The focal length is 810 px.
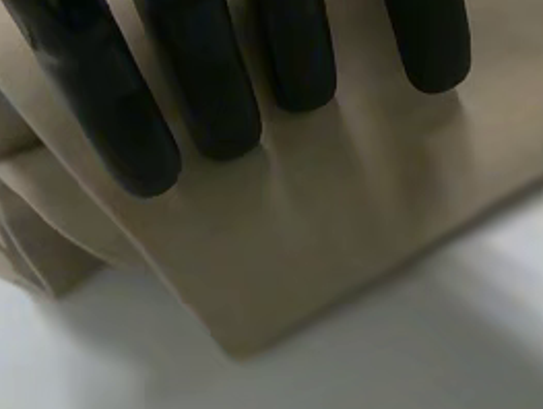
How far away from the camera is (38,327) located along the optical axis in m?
0.39

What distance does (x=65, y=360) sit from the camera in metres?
0.37

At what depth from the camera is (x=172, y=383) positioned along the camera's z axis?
0.34 metres

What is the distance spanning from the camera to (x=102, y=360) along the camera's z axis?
1.188 ft

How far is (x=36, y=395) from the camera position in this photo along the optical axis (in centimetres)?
35.8

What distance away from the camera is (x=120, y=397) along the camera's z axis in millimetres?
342
